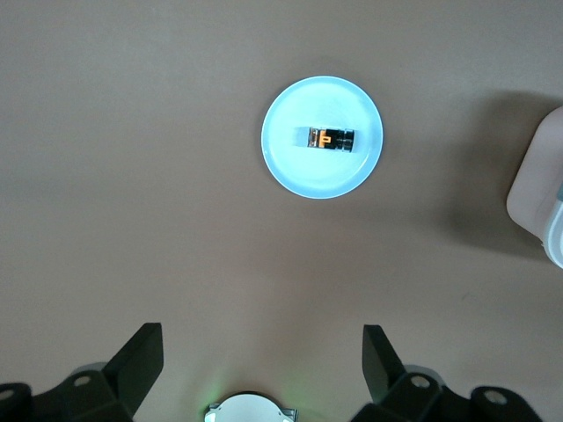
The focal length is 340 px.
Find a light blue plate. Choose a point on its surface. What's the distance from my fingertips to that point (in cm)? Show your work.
Where the fingertips would meet: pixel (262, 343), depth ≈ 16.4 cm
Light blue plate: pixel (319, 101), depth ≈ 51.8 cm
Ahead = object depth − fingertip depth = 51.8 − 16.4 = 35.4 cm
Right of the fingertips ≈ 6.4 cm
Down from the fingertips ≈ -23.5 cm
Straight-line distance = √(ahead² + right² + down²) = √(35.4² + 6.4² + (-23.5)²) = 43.0 cm
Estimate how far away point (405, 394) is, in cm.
9.9
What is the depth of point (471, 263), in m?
0.601
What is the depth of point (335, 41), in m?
0.497
